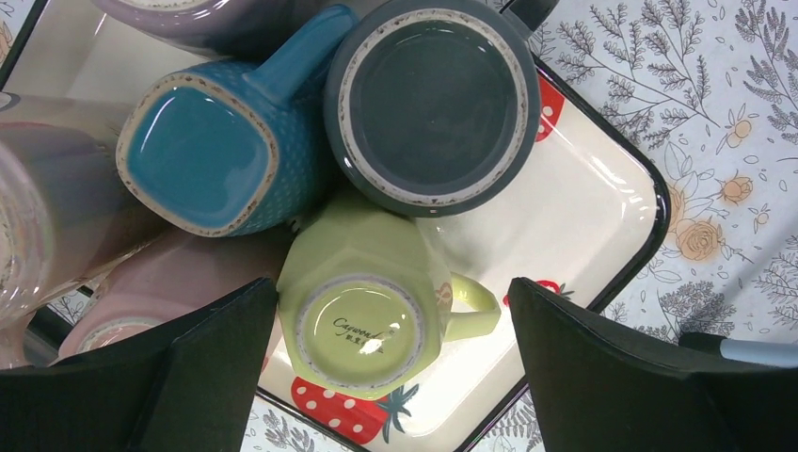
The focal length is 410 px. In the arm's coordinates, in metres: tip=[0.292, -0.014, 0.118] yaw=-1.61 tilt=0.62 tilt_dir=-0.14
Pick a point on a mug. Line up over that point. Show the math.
Mug: pixel (370, 287)
Where the gripper would land: (394, 281)
Offset right in the image: about -0.009 m
Offset up in the image: about 0.001 m
Image right, in the arm's axes = (cos(yaw), sin(yaw)) = (cos(-1.61), sin(-1.61)) = (-0.039, -0.999)
Image up, in the arm's axes = (-sin(yaw), cos(yaw)) = (0.999, -0.039)
Move = offset right * image right + offset up * image up = -0.009 * (-0.039, -0.999) + 0.001 * (0.999, -0.039) = (0.001, 0.009) m
Goal = tip + move = (0.292, -0.014) + (0.001, 0.009) = (0.293, -0.005) m
Length of the move = sqrt(0.001^2 + 0.009^2) = 0.009 m
Lined up before moving (within 0.02 m)? 0.009 < 0.02, so yes
